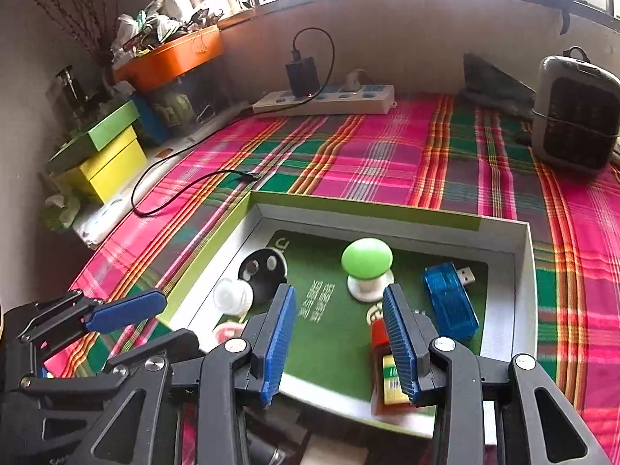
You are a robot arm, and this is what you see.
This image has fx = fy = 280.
Turn the image a quarter turn counterclockwise. Which of the green-capped mushroom toy or the power strip would then be further left? Answer: the power strip
Counting pixel rows from the top of the image, which of the green-capped mushroom toy or the power strip has the lower row index? Answer: the power strip
A robot must accept the correct claim about distance to the camera. Which does it accept: the green-capped mushroom toy is nearer or the power strip is nearer? Answer: the green-capped mushroom toy is nearer
